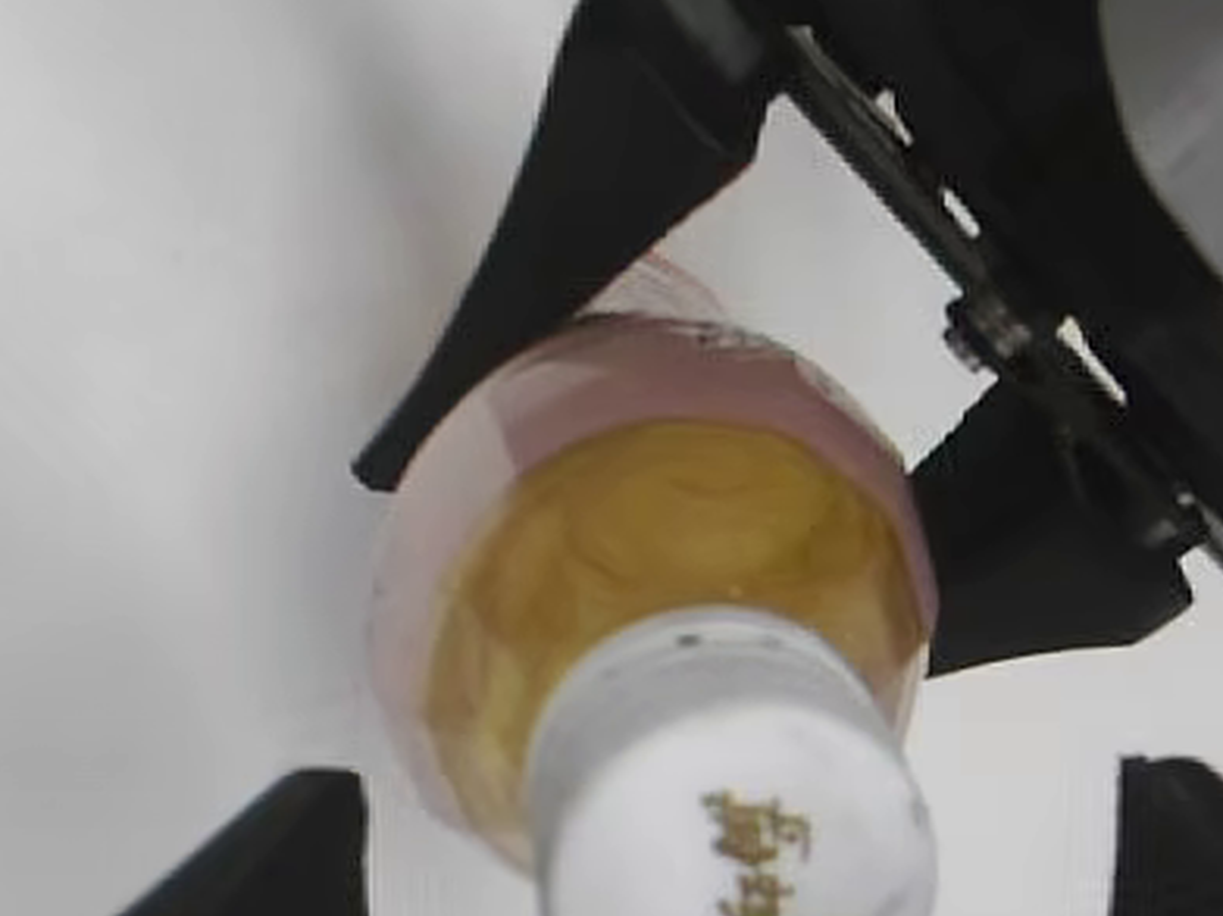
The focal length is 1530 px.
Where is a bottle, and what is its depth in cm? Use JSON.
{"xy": [652, 617], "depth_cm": 13.7}
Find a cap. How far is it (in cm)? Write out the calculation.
Position in the image: (720, 798)
Edge pixels: (539, 868), (922, 806)
Size in the image = sqrt((922 - 539)**2 + (868 - 806)**2) = 388 px
True size ~ 3.0 cm
Distance from the camera = focal length * true size / size in the image = 1530 * 3.0 / 388 = 11.8 cm
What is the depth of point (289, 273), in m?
0.316
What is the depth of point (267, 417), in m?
0.321
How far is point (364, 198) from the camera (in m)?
0.322
